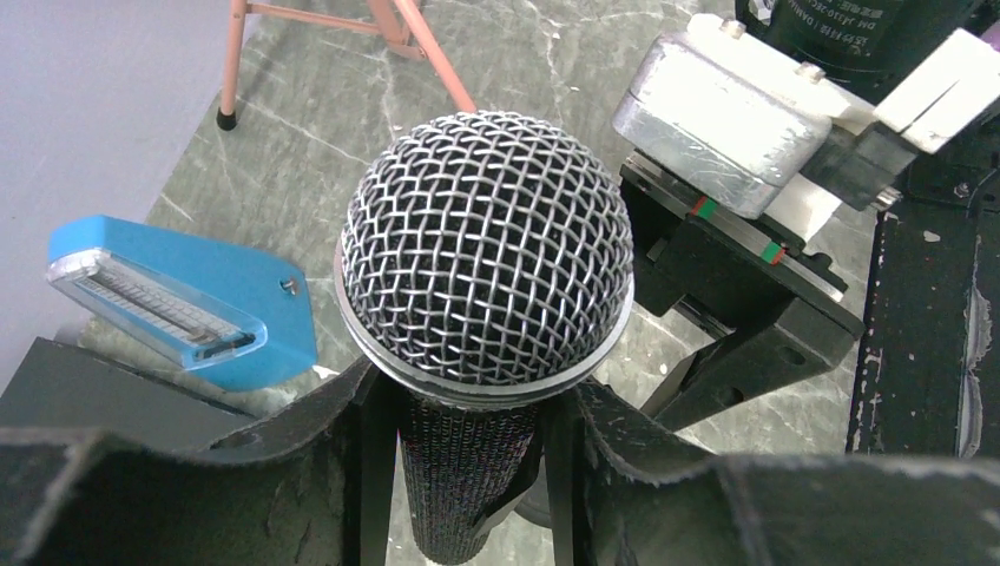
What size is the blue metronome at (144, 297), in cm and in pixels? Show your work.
Physical size ~ 19.8 cm
Edges: (48, 276), (314, 336)
Size in pixels = sqrt((314 - 48)**2 + (336 - 276)**2) = 273 px
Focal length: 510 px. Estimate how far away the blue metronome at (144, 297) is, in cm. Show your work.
Distance = focal length * physical size / size in pixels = 510 * 19.8 / 273 = 37.0 cm
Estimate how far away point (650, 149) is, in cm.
12.4
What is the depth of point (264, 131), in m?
0.575
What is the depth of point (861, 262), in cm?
40.2
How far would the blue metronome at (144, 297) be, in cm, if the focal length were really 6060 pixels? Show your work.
Distance = focal length * physical size / size in pixels = 6060 * 19.8 / 273 = 439.5 cm
